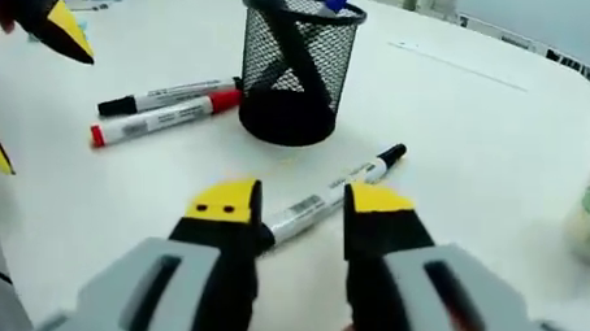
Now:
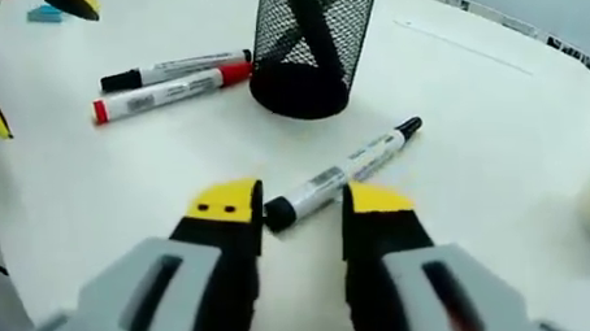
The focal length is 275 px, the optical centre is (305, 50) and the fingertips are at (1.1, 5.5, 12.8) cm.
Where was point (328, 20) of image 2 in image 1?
[310, 52]
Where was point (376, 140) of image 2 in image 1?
[357, 169]
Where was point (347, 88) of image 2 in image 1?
[333, 115]
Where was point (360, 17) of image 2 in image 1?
[341, 49]
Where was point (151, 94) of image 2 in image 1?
[144, 120]
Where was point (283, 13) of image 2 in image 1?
[270, 45]
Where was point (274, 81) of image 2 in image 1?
[263, 108]
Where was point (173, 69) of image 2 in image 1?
[166, 96]
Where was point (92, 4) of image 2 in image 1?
[87, 48]
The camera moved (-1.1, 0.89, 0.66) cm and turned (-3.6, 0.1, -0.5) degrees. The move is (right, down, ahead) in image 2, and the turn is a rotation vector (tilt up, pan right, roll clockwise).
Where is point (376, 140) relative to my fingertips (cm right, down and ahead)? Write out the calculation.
Same point in image 1: (357, 169)
Lens distortion: small
Without the rotation = (357, 169) rotated by (3.6, -0.1, 0.5) degrees = (354, 149)
Disparity in x = 354 - 376 = -22 px
Pixels from centre = 354 - 305 = 49 px
Depth = (focal length * move right - pixels from centre * move ahead) / disparity = (275 * (-1.1) - 49 * 0.66) / (-22) = (-302.5 - 32.34) / (-22) = -334.84 / (-22) = 15.2 cm
Right of the camera: about 4.1 cm
Down from the camera: about 5.3 cm
From the fingertips = (right, down, depth) - fingertips = (4.1, 5.3, 15.2) - (1.1, 5.5, 12.8) = (3.0, -0.2, 2.4) cm
Between the fingers? no
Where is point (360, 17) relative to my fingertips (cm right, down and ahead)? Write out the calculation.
Same point in image 1: (341, 49)
Lens distortion: small
Without the rotation = (341, 49) rotated by (3.6, -0.1, 0.5) degrees = (341, 32)
Disparity in x = 341 - 360 = -19 px
Pixels from centre = 341 - 305 = 36 px
Depth = (focal length * move right - pixels from centre * move ahead) / disparity = (275 * (-1.1) - 36 * 0.66) / (-19) = (-302.5 - 23.76) / (-19) = -326.26 / (-19) = 17.2 cm
Right of the camera = (x - centre x) * depth / focal length = (360 - 305) * 17.2 / 275 = 3.4 cm
Down from the camera = (y - centre y) * depth / focal length = (17 - 50) * 17.2 / 275 = -2.1 cm
From the fingertips = (right, down, depth) - fingertips = (3.4, -2.1, 17.2) - (1.1, 5.5, 12.8) = (2.3, -7.6, 4.4) cm
Between the fingers? no
